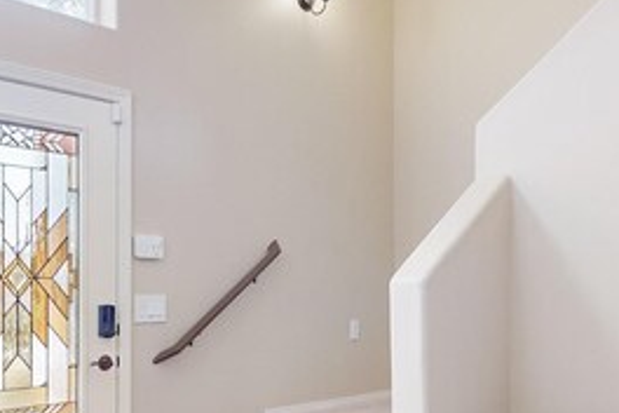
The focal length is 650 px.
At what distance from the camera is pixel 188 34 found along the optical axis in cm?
315

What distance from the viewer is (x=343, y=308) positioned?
12.6ft

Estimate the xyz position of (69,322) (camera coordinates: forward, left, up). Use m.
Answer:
(2.50, 0.99, -0.47)

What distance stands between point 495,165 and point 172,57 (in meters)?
1.47

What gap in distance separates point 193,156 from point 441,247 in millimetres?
1378

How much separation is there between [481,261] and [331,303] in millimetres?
1512

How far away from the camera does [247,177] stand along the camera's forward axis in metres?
3.37

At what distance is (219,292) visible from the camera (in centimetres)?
313

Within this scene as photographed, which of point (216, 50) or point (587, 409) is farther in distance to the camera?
point (216, 50)

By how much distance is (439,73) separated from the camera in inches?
166

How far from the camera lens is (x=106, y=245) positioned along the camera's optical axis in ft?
8.70

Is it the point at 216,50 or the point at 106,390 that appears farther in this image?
the point at 216,50

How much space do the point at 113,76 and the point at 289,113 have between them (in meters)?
1.12

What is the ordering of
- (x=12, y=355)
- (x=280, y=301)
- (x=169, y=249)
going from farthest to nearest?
1. (x=280, y=301)
2. (x=169, y=249)
3. (x=12, y=355)

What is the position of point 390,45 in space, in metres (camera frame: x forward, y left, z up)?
(4.39, -0.43, 0.96)

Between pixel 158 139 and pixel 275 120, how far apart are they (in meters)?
0.80

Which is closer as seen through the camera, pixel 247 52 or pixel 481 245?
pixel 481 245

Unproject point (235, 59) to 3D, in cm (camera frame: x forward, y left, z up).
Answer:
(337, 40, 73)

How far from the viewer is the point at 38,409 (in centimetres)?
237

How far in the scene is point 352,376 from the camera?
12.6 feet

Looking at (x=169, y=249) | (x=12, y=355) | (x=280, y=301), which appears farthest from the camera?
(x=280, y=301)

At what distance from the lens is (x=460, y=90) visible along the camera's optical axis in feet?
13.5

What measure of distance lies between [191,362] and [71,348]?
2.14 ft
